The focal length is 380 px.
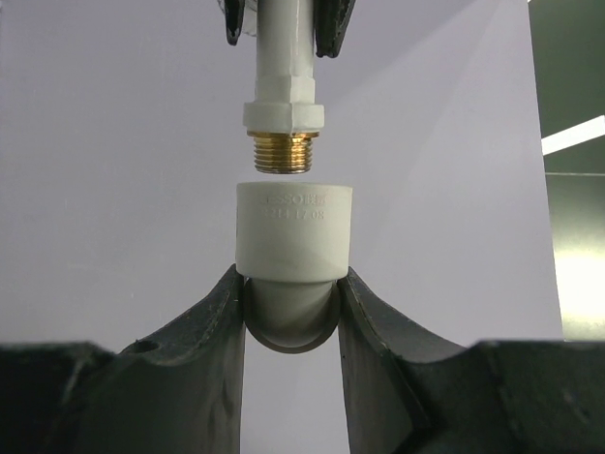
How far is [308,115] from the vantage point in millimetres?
118

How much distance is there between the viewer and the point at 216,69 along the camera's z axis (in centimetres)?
62.0

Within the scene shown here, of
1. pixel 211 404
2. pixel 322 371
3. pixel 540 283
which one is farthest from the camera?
pixel 540 283

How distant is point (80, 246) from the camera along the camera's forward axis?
54.5 centimetres

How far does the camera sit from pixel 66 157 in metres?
0.558

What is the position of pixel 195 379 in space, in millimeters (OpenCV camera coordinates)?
(-17, 25, 60)

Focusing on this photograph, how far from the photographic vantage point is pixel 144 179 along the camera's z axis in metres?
0.576

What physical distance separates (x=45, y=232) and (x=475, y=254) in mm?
693

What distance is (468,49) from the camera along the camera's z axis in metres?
0.719

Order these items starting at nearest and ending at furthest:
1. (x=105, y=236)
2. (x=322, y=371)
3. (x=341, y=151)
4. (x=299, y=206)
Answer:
1. (x=299, y=206)
2. (x=105, y=236)
3. (x=322, y=371)
4. (x=341, y=151)

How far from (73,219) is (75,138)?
12.2 cm

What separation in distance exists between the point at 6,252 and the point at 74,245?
8.7 cm

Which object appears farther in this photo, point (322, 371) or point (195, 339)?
point (322, 371)

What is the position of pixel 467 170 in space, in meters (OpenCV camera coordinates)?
(0.299, -0.102, 0.689)

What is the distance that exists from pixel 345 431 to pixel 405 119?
20.96 inches

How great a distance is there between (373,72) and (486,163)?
0.267 m

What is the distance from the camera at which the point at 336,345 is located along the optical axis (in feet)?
1.995

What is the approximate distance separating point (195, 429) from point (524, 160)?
80.3cm

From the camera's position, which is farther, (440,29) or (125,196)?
(440,29)

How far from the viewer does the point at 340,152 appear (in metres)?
0.643

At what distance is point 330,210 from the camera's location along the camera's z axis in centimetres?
11.4

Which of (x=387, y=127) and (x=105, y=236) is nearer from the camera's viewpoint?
(x=105, y=236)

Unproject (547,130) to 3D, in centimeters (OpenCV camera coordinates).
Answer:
(55.8, -22.1, 86.2)
